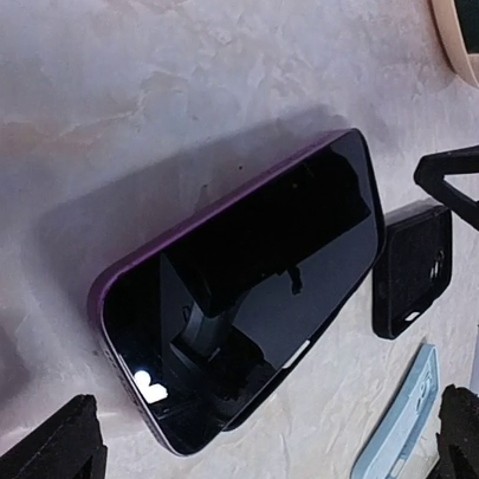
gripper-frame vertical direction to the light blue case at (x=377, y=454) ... down
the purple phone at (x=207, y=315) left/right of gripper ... left
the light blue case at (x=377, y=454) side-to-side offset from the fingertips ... 8.1cm to the right
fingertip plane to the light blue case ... 9.5cm
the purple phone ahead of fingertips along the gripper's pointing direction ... 3.5cm
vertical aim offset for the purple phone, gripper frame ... 0.5cm up
